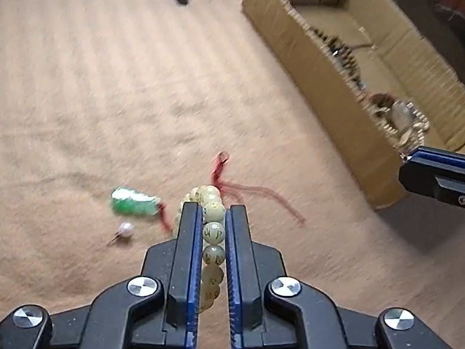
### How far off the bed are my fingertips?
10.3 cm

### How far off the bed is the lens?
22.4 cm

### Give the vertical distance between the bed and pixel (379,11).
4.7 cm

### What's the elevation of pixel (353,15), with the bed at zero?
1.6 cm

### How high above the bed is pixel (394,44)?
3.1 cm

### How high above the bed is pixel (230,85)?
0.0 cm

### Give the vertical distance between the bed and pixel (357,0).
3.5 cm

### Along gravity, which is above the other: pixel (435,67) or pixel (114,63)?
Pixel (435,67)

